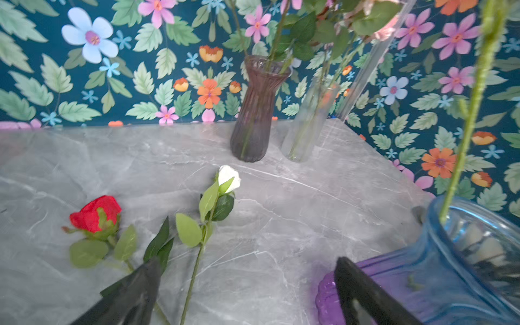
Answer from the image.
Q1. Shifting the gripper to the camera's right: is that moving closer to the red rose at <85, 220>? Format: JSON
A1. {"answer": "no"}

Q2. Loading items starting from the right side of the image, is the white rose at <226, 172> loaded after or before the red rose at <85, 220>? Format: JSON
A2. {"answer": "before"}

